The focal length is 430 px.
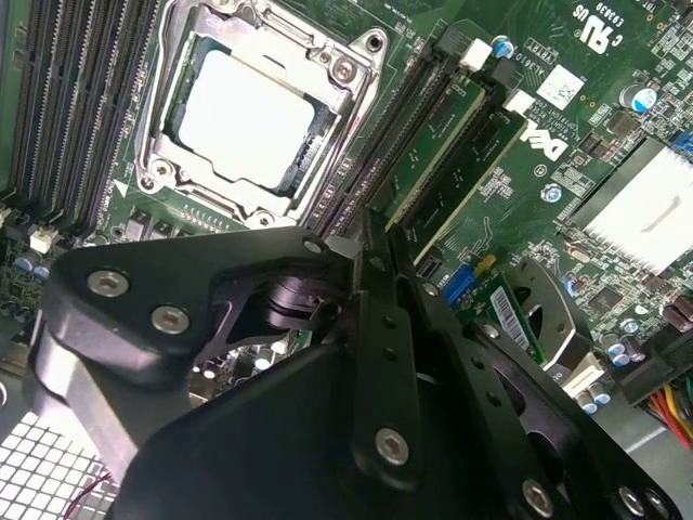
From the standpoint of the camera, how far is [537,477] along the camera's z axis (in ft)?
0.233

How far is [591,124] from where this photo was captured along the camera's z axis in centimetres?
16.2

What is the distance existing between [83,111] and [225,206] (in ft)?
0.212

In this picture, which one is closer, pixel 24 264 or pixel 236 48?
pixel 236 48

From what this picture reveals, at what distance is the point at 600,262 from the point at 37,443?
0.269 m

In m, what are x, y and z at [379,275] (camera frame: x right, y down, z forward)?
(0.010, 0.005, 0.124)

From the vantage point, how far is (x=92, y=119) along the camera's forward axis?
0.168 m

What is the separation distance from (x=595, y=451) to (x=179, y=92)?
16.8 cm

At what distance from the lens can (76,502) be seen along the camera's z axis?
18.2 cm

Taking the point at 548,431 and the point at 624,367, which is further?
the point at 624,367

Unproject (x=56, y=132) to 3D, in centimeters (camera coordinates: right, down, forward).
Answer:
(-11.5, -5.0, 17.0)

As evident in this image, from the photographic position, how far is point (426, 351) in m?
0.107

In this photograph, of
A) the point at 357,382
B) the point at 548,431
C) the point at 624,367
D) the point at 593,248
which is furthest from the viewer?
the point at 624,367

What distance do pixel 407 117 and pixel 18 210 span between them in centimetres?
16.8

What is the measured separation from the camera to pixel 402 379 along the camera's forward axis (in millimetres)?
80

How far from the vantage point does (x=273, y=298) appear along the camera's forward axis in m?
0.113

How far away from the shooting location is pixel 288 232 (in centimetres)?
11.9

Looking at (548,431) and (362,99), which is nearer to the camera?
(548,431)

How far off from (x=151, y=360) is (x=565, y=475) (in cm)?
8.9

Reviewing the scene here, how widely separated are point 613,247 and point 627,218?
1.8 centimetres

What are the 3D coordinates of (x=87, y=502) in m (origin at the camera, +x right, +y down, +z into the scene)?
(-0.113, 0.108, 0.186)

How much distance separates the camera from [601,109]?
0.522ft

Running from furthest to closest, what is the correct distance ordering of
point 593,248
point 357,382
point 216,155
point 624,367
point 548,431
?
1. point 624,367
2. point 593,248
3. point 216,155
4. point 548,431
5. point 357,382
